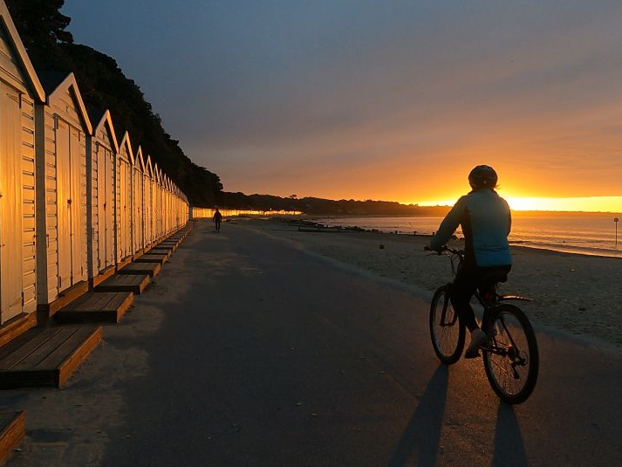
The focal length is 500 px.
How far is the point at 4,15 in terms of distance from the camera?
5.43 metres

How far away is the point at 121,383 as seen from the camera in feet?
15.7

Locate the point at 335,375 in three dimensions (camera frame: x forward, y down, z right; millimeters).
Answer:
(4920, 1410, 249)

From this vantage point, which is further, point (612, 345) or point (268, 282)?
point (268, 282)

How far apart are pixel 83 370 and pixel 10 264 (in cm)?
147

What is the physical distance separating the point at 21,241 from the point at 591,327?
7.61 m

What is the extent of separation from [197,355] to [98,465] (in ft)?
8.37

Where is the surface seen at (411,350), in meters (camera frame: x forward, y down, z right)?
(5.86, 1.40, 1.21)

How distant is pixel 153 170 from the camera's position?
2253 centimetres

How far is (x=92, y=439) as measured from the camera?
3575mm

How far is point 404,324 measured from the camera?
24.1 ft

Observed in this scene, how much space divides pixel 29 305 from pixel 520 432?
222 inches

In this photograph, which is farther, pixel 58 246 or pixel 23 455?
pixel 58 246

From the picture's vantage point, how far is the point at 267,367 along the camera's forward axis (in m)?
5.23

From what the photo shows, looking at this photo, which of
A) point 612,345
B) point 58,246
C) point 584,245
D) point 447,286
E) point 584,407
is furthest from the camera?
point 584,245

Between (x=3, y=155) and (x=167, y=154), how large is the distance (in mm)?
67263

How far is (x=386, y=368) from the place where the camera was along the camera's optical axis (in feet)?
16.8

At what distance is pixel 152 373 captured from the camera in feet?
16.8

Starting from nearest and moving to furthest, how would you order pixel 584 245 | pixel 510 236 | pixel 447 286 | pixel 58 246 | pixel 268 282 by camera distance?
pixel 447 286, pixel 58 246, pixel 268 282, pixel 584 245, pixel 510 236

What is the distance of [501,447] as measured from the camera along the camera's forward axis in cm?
328

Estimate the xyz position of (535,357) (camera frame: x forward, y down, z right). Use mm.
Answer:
(3684, 954, 1726)

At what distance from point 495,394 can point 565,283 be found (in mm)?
9227

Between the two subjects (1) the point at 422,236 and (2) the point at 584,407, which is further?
(1) the point at 422,236
